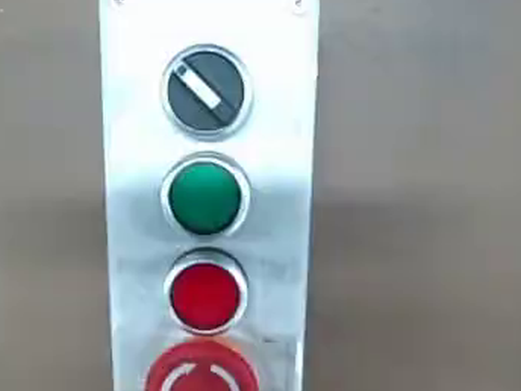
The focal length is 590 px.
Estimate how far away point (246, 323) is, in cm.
20.9
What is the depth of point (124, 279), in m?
0.206
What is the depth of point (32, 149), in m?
0.264
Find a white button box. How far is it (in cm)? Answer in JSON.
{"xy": [208, 43], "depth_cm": 18.6}
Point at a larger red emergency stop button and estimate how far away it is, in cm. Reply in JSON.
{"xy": [200, 387], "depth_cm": 19.5}
